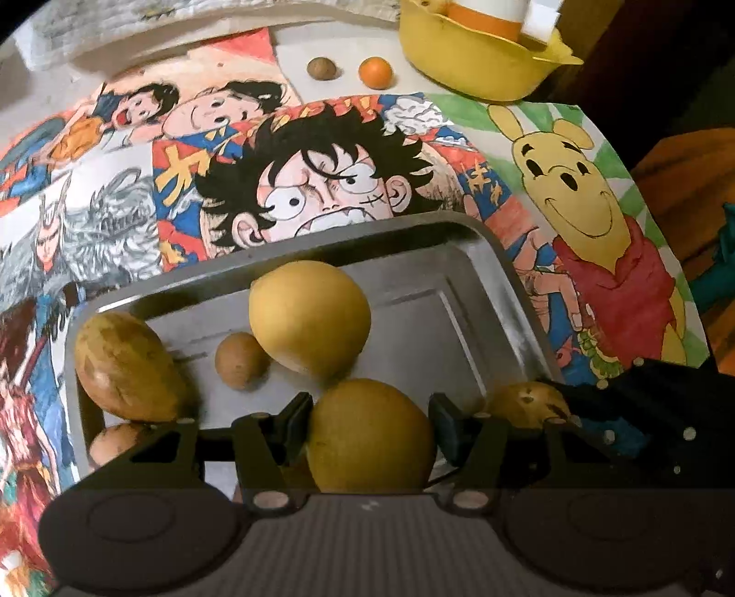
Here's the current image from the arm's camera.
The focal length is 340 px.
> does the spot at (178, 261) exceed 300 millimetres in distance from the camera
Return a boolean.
false
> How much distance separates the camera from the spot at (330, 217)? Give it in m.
It's 0.225 metres away.
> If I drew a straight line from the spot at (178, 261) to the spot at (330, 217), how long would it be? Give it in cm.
Just about 10.8 centimetres.
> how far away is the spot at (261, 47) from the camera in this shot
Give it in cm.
Looks like 27.7 centimetres.
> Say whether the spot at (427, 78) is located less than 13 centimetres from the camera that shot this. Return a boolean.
false
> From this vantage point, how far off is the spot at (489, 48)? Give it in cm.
That's 21.9 centimetres.
